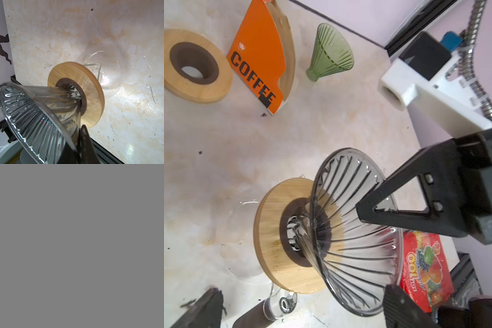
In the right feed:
tool tip to the filter at column 289, row 52 = 12 inches
the orange box at column 254, row 55 z distance from camera = 12 inches
offset from gripper axis to the orange box at column 254, row 55 = 3 inches to the left; 4 inches up
